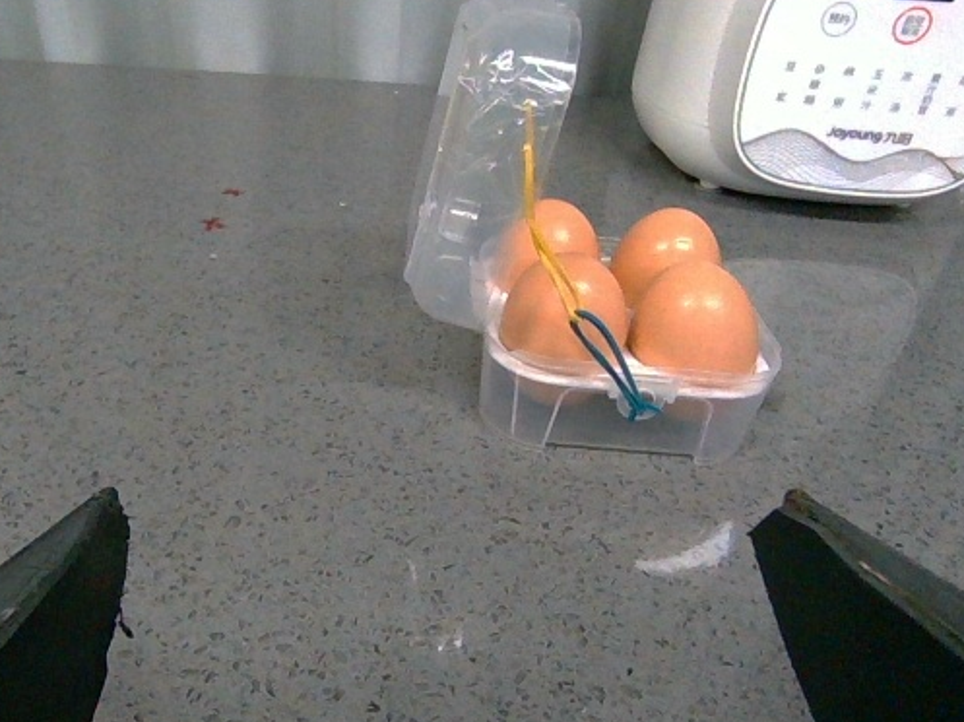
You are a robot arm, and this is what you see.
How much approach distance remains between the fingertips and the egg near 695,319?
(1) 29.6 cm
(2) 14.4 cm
2
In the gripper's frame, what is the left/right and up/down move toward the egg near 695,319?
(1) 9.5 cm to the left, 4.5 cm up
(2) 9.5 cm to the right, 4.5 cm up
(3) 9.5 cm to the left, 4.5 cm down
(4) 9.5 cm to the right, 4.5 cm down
4
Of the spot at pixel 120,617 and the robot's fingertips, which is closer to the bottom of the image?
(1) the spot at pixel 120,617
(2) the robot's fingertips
1
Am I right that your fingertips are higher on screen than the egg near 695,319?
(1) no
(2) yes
1
